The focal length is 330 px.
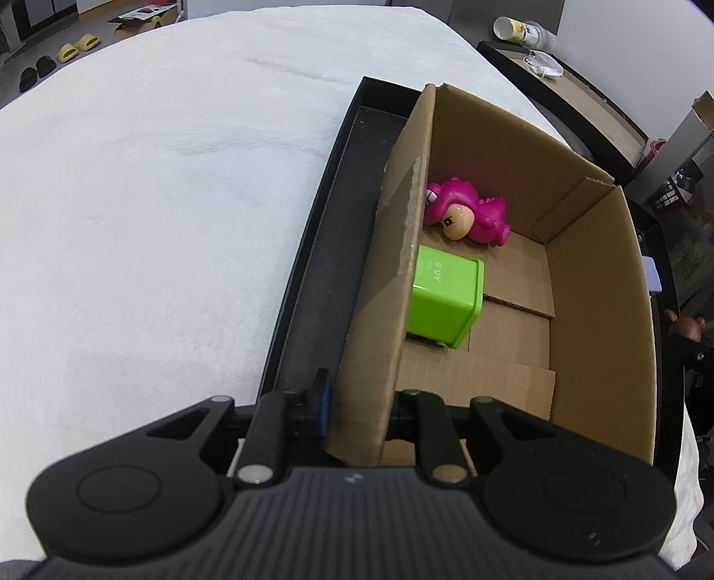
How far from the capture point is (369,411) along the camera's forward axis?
0.344 feet

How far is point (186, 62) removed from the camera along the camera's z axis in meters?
0.285

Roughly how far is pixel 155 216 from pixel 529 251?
29.2cm

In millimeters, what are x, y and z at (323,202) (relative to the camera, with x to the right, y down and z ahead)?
(-20, -66, 222)

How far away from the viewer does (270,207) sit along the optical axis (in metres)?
0.226

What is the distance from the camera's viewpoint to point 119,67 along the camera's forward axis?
27.0cm

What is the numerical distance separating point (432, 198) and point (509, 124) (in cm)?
7.3

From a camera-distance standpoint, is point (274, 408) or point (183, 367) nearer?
point (274, 408)

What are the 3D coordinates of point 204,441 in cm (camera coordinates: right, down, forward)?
(-3.5, 3.4, 6.9)

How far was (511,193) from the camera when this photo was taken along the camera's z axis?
0.210m

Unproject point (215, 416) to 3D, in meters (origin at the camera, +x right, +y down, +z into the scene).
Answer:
(-0.038, 0.033, 0.083)

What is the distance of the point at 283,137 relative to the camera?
25.7 centimetres

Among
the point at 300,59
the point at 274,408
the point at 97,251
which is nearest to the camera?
the point at 274,408

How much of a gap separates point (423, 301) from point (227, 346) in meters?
0.114

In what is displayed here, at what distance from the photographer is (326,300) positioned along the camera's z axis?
205mm

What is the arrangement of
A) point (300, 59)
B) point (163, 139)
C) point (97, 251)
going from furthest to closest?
point (300, 59) → point (163, 139) → point (97, 251)

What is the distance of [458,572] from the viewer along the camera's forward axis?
35 mm

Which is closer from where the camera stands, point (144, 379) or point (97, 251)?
point (144, 379)

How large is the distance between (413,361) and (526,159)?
0.147 metres

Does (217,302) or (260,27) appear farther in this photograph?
(260,27)

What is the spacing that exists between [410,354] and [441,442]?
115 millimetres

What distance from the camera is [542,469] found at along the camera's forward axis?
0.055 metres

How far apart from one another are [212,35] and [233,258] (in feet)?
1.208
